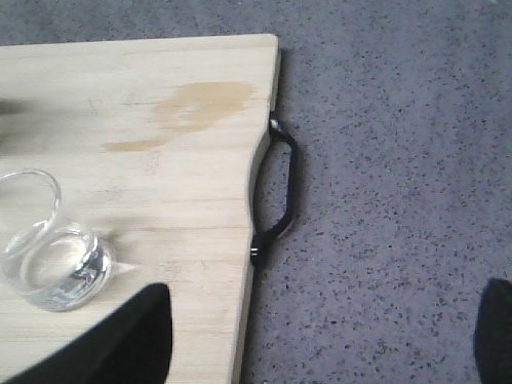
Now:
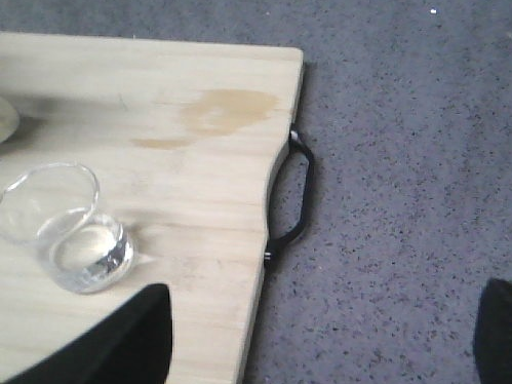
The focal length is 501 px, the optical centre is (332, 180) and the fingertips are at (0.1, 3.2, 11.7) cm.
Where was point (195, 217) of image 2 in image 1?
[175, 218]
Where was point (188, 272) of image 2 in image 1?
[170, 277]
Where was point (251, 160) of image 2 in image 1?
[231, 154]
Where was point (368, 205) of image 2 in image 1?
[359, 189]
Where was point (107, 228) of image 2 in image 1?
[80, 238]
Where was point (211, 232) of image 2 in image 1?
[193, 233]
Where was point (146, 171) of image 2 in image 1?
[120, 176]
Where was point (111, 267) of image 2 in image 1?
[87, 280]
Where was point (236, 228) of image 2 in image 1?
[219, 226]
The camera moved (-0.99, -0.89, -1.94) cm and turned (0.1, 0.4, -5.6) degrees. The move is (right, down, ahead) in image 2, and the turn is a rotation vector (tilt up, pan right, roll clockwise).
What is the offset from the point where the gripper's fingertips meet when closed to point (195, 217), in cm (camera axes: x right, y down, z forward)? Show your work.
Match in image 1: (175, 218)
Lens distortion: small
With the camera's turn undone = (175, 218) rotated by (-0.1, -0.4, 5.6) degrees = (168, 203)
Disparity in x = 168 − 195 = -27 px
Pixels from centre = 168 − 332 = -164 px
Depth = (focal length × move right − pixels from centre × move ahead) / disparity = (501 × (-0.99) − (-164) × (-1.94)) / (-27) = (-495.99 − 318.16) / (-27) = -814.15 / (-27) = 30.2 cm
Right of the camera = (x − centre x) × depth / focal length = (195 − 332) × 30.2 / 501 = -8.3 cm
Down from the camera = (y − centre y) × depth / focal length = (217 − 180) × 30.2 / 501 = 2.2 cm
From the fingertips = (right, down, depth) − fingertips = (-8.3, 2.2, 30.2) − (0.1, 3.2, 11.7) = (-8.4, -1.0, 18.5) cm
Between the fingers? no
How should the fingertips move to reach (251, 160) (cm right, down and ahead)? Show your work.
Match in image 1: (231, 154)
Lens distortion: small
With the camera's turn undone = (231, 154) rotated by (-0.1, -0.4, 5.6) degrees = (230, 145)
Disparity in x = 230 − 251 = -21 px
Pixels from centre = 230 − 332 = -102 px
Depth = (focal length × move right − pixels from centre × move ahead) / disparity = (501 × (-0.99) − (-102) × (-1.94)) / (-21) = (-495.99 − 197.88) / (-21) = -693.87 / (-21) = 33.0 cm
Right of the camera = (x − centre x) × depth / focal length = (251 − 332) × 33.0 / 501 = -5.3 cm
Down from the camera = (y − centre y) × depth / focal length = (160 − 180) × 33.0 / 501 = -1.3 cm
From the fingertips = (right, down, depth) − fingertips = (-5.3, -1.3, 33.0) − (0.1, 3.2, 11.7) = (-5.4, -4.5, 21.3) cm
Between the fingers? no
